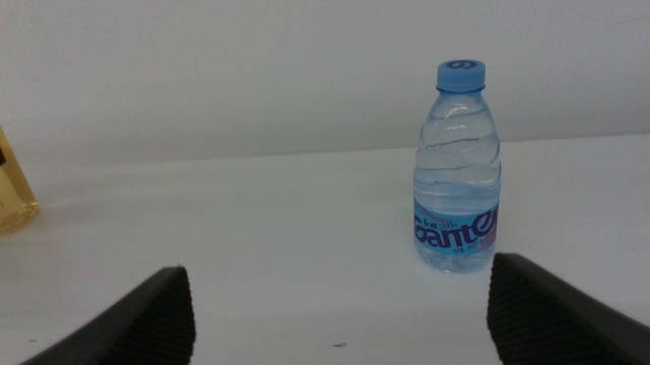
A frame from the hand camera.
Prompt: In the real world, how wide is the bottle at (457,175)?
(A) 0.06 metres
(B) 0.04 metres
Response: A

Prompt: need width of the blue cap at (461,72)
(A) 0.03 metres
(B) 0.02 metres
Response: A

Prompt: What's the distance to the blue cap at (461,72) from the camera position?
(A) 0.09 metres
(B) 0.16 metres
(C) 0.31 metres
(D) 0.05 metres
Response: C

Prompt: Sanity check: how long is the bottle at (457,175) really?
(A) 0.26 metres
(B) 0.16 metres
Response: B

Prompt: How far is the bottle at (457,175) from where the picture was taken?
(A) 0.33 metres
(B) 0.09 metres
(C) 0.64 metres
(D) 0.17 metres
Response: A

